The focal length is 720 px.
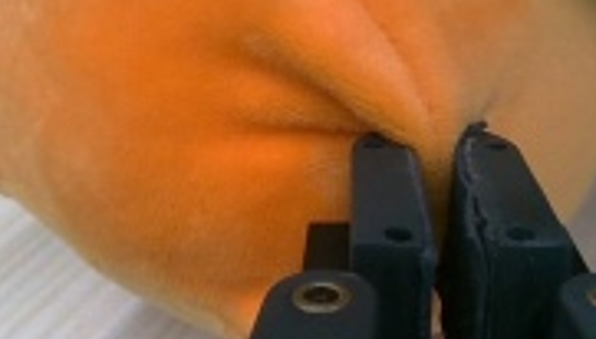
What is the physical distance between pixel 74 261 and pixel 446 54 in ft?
0.504

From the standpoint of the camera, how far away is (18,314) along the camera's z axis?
0.204 m

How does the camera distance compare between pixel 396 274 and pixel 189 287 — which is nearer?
pixel 396 274

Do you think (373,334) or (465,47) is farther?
(465,47)

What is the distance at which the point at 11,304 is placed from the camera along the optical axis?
20.6 cm

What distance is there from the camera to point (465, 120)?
9.3cm

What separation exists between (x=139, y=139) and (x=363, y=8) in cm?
3.4

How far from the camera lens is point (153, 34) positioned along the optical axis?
0.302ft

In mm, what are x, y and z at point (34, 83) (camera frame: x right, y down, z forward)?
(-36, -12, 101)

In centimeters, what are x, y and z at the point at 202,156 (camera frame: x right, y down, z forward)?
(-1.2, -0.2, 9.6)

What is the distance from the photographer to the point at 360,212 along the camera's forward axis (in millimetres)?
80

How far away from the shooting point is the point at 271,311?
0.226 feet

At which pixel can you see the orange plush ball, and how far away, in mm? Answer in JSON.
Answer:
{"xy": [248, 37], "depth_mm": 89}

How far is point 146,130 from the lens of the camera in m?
0.096

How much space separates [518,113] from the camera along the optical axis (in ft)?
0.331

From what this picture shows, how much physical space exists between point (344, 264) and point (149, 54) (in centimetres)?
3.6

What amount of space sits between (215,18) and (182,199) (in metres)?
0.025

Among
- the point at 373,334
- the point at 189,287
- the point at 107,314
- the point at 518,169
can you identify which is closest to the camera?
the point at 373,334
